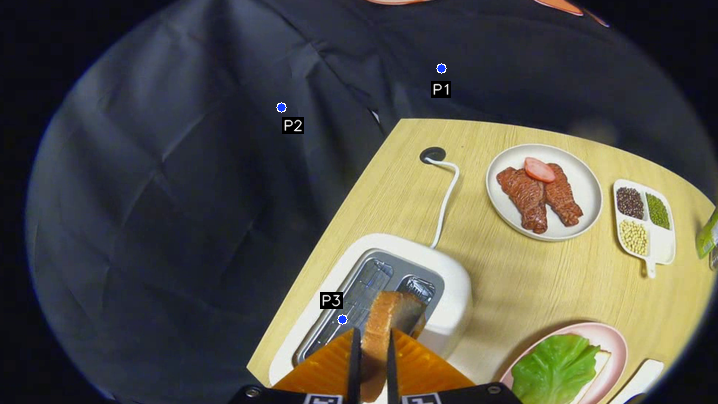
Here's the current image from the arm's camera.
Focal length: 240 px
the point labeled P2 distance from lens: 715 millimetres
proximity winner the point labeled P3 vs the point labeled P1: The point labeled P3
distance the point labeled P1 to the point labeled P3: 740 millimetres
